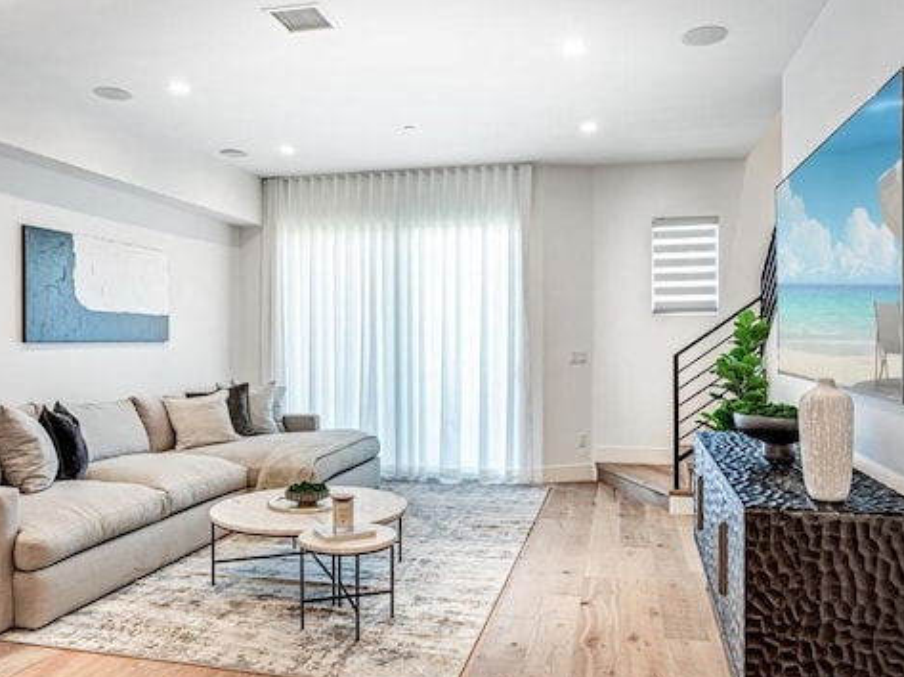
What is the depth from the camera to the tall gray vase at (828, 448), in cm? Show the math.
Edges: (825, 378), (825, 503)
True span across the view ≈ 37.0 cm
Span in pixels = 503 - 378 = 125 px
Focal length ≈ 820 px
Distance from the camera = focal length * true span / span in pixels = 820 * 37.0 / 125 = 242.7 cm
